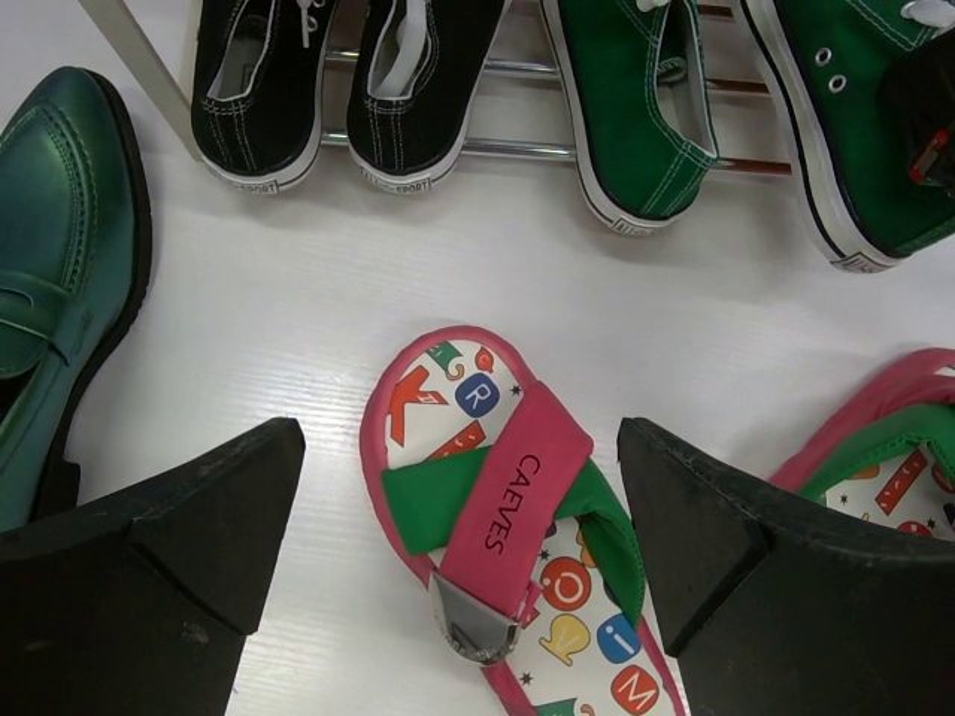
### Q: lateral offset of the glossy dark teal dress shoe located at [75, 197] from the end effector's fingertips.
Left: 20.3 cm

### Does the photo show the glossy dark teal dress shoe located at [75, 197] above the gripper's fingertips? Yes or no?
Yes

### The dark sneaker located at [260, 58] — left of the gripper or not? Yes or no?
Yes

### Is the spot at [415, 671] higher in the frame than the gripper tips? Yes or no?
No

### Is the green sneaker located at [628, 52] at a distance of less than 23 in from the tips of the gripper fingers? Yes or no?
Yes

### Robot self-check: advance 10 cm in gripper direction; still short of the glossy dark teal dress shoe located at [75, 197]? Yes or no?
Yes

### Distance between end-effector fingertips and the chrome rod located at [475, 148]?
Around 27.3 cm

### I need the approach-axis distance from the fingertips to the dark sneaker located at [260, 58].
Around 21.2 cm

